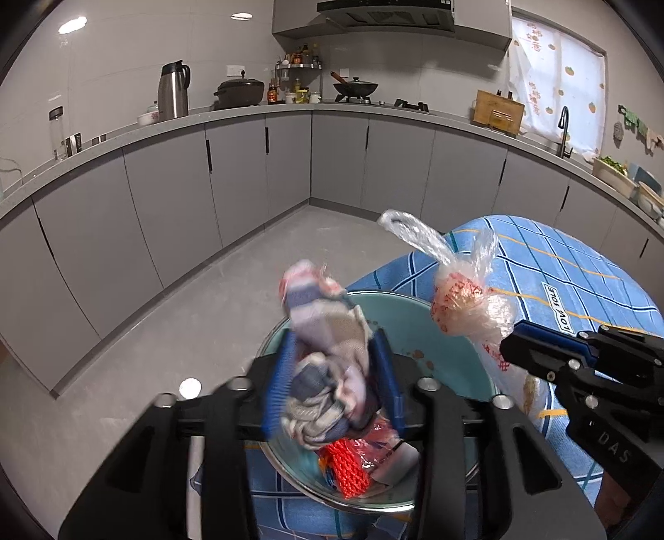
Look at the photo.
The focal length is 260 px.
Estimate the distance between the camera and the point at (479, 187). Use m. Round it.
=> 1.2 meters
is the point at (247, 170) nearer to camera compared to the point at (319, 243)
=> yes
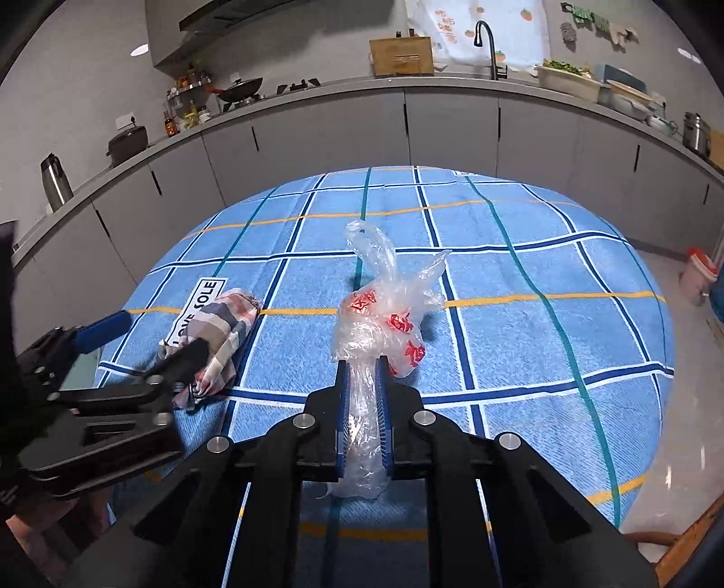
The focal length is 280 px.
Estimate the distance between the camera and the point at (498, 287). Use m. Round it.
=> 0.2 meters
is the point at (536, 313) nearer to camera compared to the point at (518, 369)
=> no
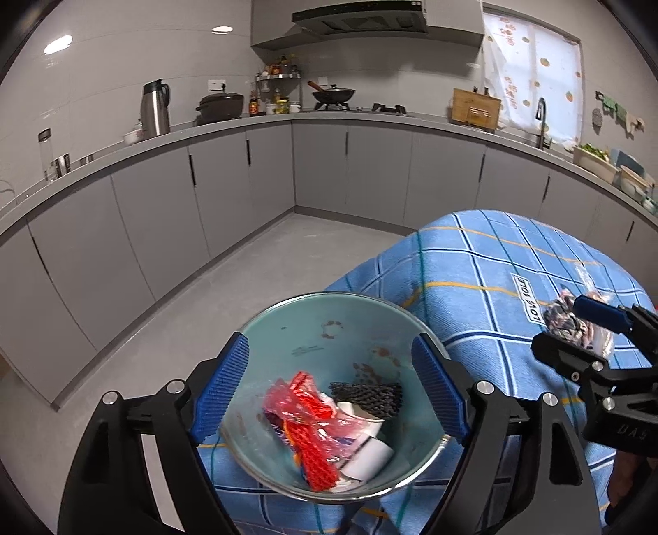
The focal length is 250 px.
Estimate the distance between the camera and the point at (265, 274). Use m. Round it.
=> 1.3 meters
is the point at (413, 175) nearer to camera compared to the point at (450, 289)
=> no
